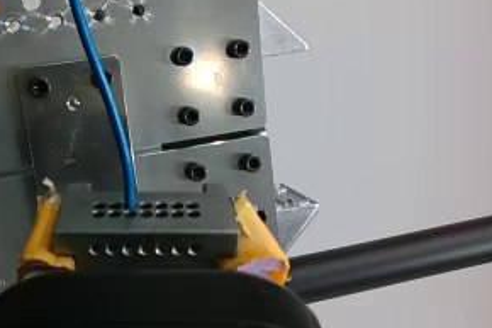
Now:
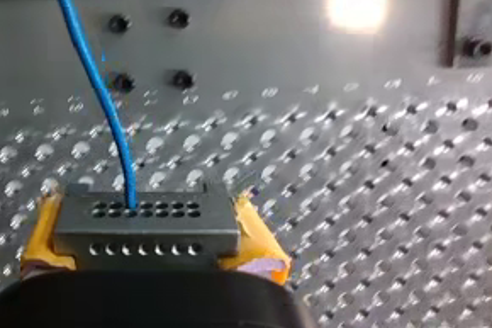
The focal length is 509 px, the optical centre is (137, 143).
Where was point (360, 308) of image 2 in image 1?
out of view
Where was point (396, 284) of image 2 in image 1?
out of view
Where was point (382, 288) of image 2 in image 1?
out of view
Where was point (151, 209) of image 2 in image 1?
on the gripper
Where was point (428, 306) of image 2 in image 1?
out of view
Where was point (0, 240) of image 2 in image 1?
out of view
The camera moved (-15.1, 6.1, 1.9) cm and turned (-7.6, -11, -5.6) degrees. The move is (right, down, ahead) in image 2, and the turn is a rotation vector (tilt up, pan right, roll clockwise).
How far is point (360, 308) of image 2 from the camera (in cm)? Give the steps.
Match in image 1: out of view, so can't triangulate
Depth: about 29.4 cm
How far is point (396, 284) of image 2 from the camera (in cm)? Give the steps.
Match in image 1: out of view, so can't triangulate
Depth: about 29.2 cm
